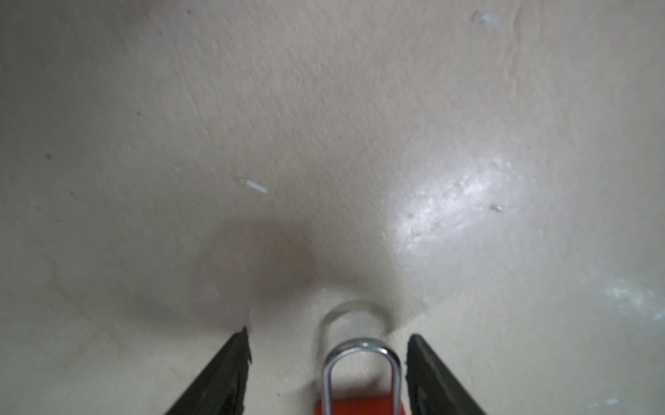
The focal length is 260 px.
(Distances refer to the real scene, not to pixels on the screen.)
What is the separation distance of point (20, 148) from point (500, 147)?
146 millimetres

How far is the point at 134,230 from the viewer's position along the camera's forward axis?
0.09 metres

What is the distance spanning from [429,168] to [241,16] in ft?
0.22

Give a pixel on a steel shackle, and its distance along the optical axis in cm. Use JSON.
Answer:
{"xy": [396, 386], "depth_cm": 10.6}

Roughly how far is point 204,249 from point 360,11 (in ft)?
0.27

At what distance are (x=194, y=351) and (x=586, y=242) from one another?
152 mm

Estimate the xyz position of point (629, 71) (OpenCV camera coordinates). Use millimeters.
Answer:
(85, -37, 77)

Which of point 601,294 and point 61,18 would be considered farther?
point 601,294

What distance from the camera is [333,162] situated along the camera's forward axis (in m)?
0.08

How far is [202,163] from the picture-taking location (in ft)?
0.26

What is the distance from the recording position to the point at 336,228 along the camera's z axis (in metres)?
0.09

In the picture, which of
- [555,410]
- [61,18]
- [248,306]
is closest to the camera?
[61,18]

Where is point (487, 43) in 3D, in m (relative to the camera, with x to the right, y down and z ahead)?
(0.043, -0.042, 0.072)

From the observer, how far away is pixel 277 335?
0.345 feet

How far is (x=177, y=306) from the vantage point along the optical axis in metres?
0.10

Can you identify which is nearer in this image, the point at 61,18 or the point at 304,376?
the point at 61,18

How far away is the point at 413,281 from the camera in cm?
9.9

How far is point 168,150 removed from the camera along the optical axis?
79 millimetres
